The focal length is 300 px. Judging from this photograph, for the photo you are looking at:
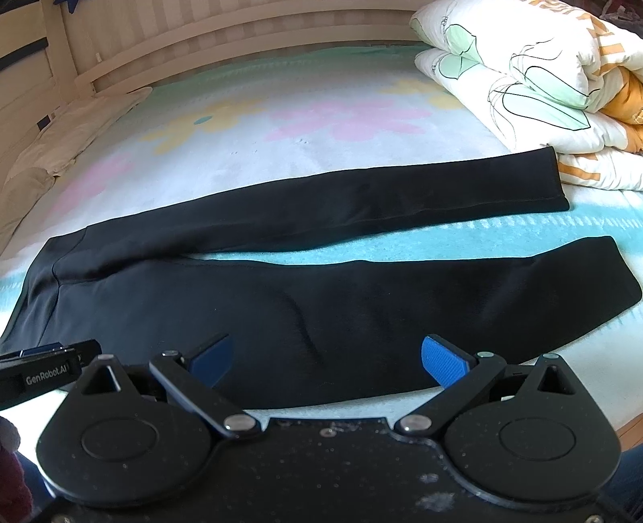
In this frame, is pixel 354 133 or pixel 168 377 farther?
pixel 354 133

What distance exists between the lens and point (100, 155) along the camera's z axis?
23.89 inches

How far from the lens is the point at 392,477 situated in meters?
0.043

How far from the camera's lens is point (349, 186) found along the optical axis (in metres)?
0.313

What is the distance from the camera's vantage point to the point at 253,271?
0.255 meters

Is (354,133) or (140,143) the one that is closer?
(354,133)

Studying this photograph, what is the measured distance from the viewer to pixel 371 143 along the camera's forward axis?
43.5 cm

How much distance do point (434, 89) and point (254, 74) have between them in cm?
61.2

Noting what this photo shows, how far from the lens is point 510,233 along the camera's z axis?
0.283 metres

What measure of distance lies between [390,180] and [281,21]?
114.5 cm

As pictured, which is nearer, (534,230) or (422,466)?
(422,466)

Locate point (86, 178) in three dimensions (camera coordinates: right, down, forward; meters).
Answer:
(-0.611, -0.232, 0.529)

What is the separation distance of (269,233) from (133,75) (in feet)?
4.445

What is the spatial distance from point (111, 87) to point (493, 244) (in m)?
1.582

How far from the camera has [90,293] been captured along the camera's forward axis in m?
0.256

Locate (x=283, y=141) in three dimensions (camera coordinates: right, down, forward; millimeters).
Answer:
(-79, -220, 467)

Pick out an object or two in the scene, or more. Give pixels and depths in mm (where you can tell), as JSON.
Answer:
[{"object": "bed", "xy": [322, 121], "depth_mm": 508}, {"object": "folded duvet", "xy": [543, 89]}, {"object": "black pants", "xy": [322, 290]}]

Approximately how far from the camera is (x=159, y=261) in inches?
10.68
